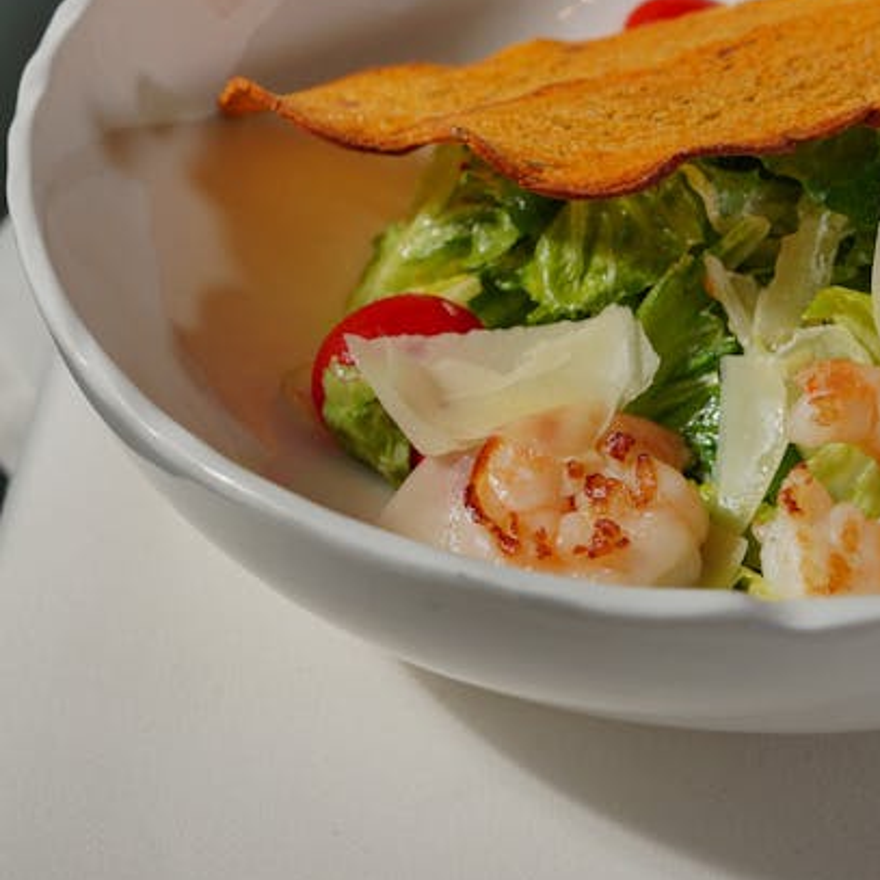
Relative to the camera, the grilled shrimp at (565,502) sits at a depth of 427 mm.
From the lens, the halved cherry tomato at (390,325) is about 491 mm away.
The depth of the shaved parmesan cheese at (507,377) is 460 mm.
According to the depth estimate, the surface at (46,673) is 456 mm from the camera.
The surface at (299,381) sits 499 mm from the camera.
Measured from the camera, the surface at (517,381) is 458 mm away.
